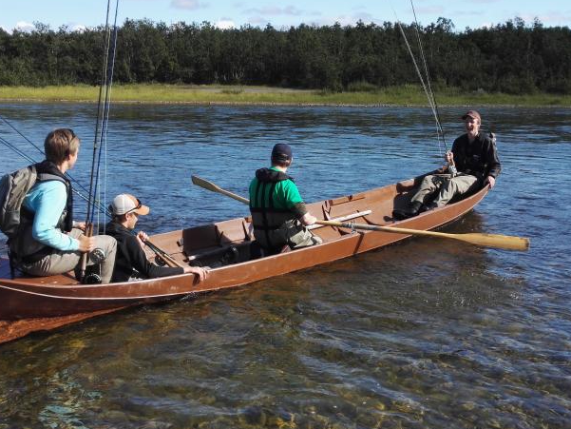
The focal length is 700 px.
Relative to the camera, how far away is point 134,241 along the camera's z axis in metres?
7.81

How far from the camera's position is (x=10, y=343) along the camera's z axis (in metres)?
7.14

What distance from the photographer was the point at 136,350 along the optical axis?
708cm

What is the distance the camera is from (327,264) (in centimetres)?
1015

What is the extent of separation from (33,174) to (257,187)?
3.37 metres

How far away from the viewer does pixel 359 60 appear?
62.7m

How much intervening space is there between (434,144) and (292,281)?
61.7 feet

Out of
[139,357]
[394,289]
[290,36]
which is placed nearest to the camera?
[139,357]

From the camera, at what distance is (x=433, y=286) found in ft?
30.1

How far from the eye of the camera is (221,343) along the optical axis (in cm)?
727

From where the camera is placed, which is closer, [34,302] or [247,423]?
[247,423]

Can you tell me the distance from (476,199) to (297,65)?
2155 inches

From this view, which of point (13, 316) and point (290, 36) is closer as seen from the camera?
point (13, 316)

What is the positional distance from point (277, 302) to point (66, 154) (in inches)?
131

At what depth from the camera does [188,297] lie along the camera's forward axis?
8.54 m

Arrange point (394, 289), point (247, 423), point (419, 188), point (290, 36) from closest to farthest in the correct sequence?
point (247, 423) → point (394, 289) → point (419, 188) → point (290, 36)

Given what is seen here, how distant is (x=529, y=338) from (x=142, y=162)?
51.2 feet

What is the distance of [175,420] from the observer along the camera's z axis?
5709 mm

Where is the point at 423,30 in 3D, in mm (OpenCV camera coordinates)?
(13812, -18381, 70361)

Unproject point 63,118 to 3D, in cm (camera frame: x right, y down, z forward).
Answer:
(-1150, -496, 3645)

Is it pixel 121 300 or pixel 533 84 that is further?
pixel 533 84

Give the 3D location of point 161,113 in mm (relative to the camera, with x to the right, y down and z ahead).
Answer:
(-7521, -6135, 42889)

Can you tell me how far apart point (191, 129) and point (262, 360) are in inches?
1038
